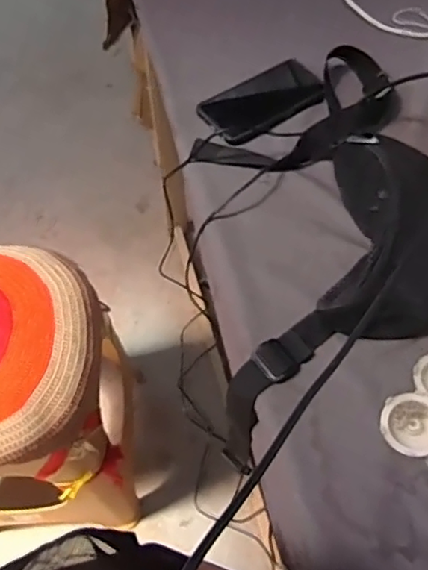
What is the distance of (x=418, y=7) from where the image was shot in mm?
823

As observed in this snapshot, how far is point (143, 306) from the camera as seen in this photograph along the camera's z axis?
4.299 ft

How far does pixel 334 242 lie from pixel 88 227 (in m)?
0.968

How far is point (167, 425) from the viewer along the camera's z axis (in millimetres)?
1208

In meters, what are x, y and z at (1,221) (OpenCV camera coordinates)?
(-0.539, -0.161, 1.463)

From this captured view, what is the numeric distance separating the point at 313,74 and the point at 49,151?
981 mm

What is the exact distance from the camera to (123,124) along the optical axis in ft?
5.032

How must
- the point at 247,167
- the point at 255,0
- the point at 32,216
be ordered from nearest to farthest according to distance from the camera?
the point at 247,167 → the point at 255,0 → the point at 32,216

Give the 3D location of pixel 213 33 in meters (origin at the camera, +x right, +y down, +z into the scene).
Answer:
(-0.001, -0.339, 0.760)

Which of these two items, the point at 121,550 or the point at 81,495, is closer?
the point at 121,550

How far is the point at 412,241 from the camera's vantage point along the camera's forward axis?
511 mm

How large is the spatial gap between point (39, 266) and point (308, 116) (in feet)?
1.362

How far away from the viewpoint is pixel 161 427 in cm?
121.4

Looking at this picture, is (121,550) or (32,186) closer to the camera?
(121,550)

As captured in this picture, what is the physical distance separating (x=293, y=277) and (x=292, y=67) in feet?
1.043

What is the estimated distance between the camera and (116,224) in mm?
1437

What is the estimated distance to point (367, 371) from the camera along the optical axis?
52.8 cm

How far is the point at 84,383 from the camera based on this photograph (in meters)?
0.736

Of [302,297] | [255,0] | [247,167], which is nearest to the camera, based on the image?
[302,297]

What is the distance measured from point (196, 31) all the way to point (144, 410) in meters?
0.779

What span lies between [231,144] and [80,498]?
639 mm

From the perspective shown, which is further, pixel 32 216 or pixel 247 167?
pixel 32 216

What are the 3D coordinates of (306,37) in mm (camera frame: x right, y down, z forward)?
(128, -341, 771)
